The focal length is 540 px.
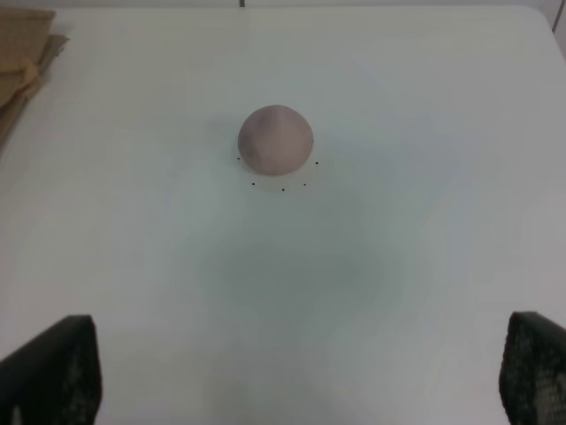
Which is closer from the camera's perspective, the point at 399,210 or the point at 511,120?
the point at 399,210

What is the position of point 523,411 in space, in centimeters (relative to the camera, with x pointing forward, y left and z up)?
(10.9, -4.8, -4.0)

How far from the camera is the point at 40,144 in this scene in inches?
21.62

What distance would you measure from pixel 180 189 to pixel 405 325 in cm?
23.8

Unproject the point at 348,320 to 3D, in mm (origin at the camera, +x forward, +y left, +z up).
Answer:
(411, -48, -82)

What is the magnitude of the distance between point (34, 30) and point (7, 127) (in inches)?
5.82

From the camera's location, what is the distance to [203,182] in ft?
1.675

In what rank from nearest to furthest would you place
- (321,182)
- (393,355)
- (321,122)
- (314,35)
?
(393,355) → (321,182) → (321,122) → (314,35)

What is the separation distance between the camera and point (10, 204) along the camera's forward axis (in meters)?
0.496

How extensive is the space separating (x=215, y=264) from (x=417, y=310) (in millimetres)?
166

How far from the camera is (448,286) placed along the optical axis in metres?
0.429

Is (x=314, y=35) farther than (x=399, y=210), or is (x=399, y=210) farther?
(x=314, y=35)

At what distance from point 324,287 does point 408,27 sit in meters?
0.404

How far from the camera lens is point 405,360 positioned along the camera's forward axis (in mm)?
389

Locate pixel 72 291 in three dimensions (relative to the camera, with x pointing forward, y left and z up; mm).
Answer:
(433, 170, -62)

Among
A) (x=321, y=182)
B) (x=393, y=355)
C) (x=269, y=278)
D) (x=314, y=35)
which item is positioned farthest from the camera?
(x=314, y=35)

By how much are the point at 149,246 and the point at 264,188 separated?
118 mm

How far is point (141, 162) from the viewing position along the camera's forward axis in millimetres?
530

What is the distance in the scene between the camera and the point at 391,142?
0.541 m

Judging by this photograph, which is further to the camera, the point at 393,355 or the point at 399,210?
the point at 399,210

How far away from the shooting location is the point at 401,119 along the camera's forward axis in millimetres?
565

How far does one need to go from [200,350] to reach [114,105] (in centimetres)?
31.5

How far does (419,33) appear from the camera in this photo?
2.200 ft
